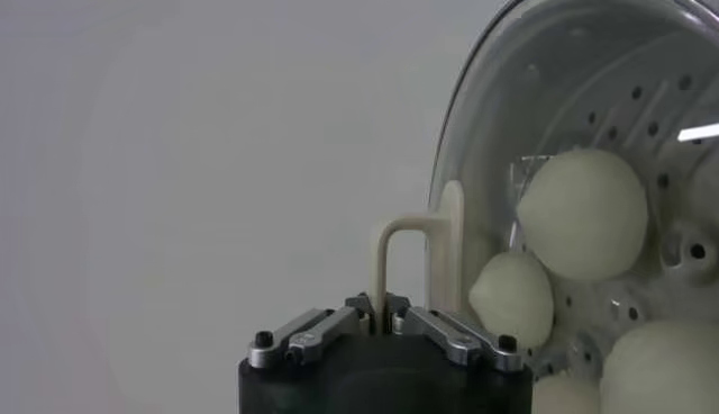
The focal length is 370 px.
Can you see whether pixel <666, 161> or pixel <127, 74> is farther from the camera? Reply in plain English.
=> Ranking pixel <666, 161> and pixel <127, 74> by depth, the farther comes out as pixel <127, 74>.
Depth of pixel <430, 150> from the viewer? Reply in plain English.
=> The depth of pixel <430, 150> is 0.507 metres.
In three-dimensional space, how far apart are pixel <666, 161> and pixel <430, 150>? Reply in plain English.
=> distance from pixel <666, 161> to pixel <430, 150> is roughly 0.327 metres
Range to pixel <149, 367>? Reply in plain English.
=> From the viewpoint of this photo, pixel <149, 367> is 0.518 metres away.
